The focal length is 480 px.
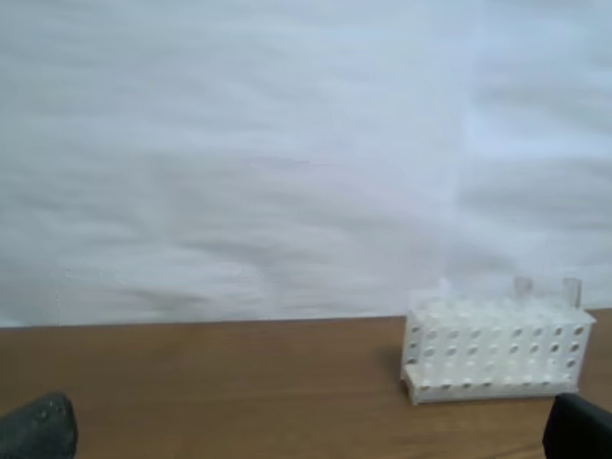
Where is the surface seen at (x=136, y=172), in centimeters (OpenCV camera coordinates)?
(-20.2, -6.8, 57.6)

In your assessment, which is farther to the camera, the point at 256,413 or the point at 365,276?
the point at 365,276

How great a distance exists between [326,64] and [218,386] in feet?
1.243

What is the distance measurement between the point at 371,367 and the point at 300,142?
0.278m

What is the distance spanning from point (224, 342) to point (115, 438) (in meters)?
0.187

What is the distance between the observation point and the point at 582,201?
2.159 feet

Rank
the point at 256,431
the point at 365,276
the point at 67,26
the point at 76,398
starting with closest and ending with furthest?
the point at 256,431
the point at 76,398
the point at 67,26
the point at 365,276

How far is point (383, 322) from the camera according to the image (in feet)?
2.138

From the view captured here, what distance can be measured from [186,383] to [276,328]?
0.153 meters

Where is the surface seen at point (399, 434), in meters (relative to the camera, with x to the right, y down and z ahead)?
(0.087, 0.189, 0.437)

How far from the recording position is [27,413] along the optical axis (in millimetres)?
83

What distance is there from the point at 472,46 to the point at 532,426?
1.395 ft

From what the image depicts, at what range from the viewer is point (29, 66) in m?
0.530

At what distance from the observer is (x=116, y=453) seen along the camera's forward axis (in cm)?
40.5

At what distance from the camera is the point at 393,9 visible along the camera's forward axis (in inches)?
21.82

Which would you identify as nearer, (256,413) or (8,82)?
(256,413)

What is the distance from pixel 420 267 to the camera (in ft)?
2.155

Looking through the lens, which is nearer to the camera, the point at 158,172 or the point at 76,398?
the point at 76,398

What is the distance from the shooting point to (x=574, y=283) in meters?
0.693

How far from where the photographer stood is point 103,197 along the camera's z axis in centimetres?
58.1

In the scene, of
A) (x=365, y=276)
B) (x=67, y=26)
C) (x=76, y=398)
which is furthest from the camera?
(x=365, y=276)

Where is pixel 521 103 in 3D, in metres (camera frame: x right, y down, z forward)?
(0.271, -0.157, 0.605)

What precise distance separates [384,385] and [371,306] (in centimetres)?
16.4
